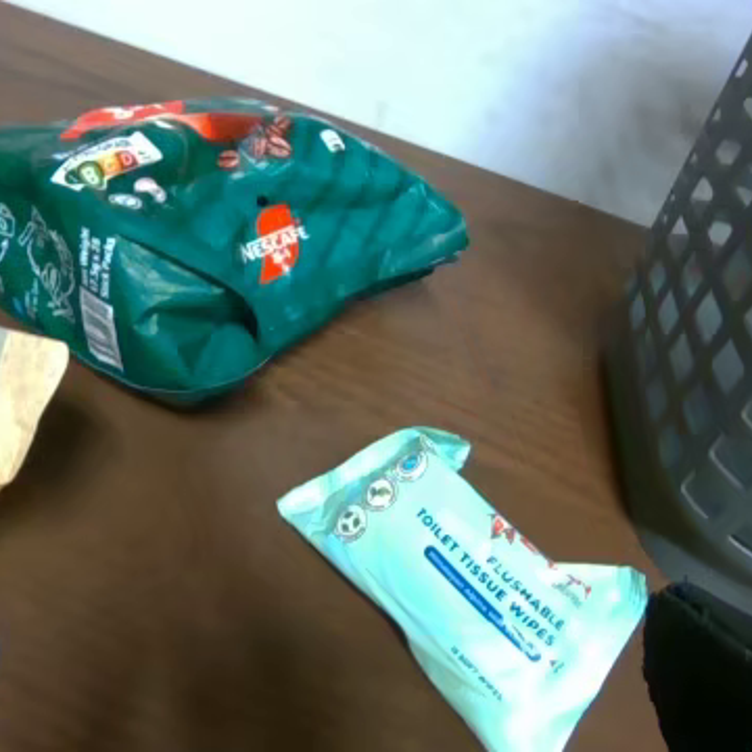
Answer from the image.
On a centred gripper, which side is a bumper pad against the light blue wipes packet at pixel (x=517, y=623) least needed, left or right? left
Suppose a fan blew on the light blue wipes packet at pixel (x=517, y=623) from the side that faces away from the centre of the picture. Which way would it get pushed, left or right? left
